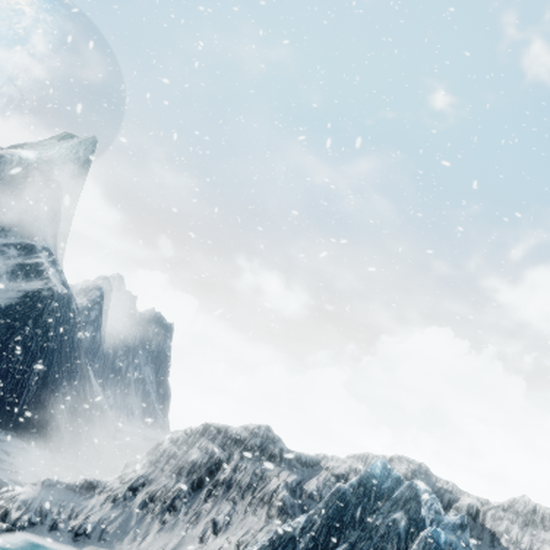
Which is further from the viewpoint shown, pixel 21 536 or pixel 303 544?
pixel 21 536

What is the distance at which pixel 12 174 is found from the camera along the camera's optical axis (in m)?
58.3

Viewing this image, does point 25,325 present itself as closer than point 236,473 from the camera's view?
No

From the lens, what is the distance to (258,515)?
1807 cm

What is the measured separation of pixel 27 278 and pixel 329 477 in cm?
3541

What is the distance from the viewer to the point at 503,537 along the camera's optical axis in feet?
52.2

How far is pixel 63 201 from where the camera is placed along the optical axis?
6325 centimetres

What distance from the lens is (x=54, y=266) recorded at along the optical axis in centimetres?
4976

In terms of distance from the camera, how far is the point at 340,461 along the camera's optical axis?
21.4 m

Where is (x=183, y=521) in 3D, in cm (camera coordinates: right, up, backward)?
(-289, -833, -1809)

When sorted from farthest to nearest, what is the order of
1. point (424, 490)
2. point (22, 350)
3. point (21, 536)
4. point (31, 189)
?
point (31, 189), point (22, 350), point (424, 490), point (21, 536)

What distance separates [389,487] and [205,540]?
6.39 meters

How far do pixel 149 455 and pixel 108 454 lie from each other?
1076 inches

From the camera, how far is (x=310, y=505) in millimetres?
18615

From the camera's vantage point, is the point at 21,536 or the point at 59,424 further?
the point at 59,424

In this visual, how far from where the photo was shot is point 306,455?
21.1 meters

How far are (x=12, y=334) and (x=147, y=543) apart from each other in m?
25.7

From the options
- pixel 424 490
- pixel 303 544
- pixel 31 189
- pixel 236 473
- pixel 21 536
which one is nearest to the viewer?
pixel 303 544

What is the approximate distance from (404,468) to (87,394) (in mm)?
31127

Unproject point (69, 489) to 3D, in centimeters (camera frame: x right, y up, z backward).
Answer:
(-683, -721, -1862)

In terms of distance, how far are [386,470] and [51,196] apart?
52.4 metres

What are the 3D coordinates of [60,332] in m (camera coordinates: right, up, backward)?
(-16.47, -4.15, -41.25)

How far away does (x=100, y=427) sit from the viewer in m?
43.7
